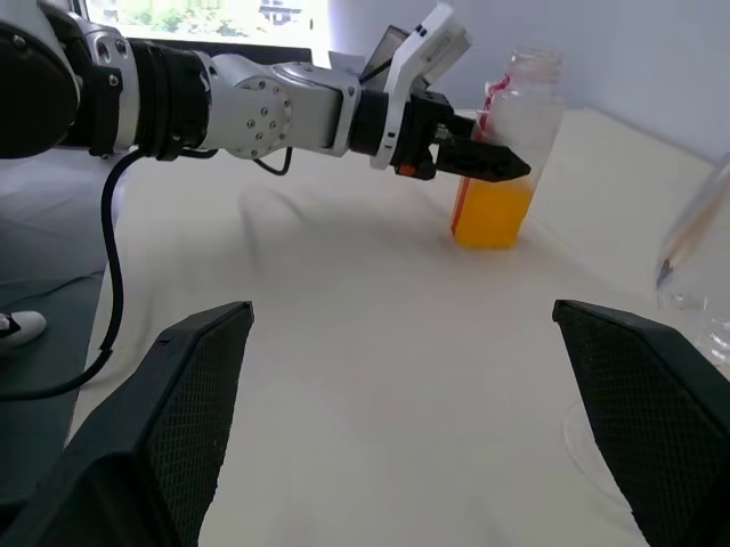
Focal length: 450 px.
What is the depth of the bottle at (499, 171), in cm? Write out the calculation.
Physical size: about 15.8 cm
Endpoints: (475, 246), (540, 51)
Apparent size = sqrt((540 - 475)^2 + (246 - 51)^2) = 206 px
Depth = focal length * physical size / apparent size = 450 * 15.8 / 206 = 34.5 cm
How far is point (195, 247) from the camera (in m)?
0.366
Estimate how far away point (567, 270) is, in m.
0.382
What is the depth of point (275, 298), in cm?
32.3
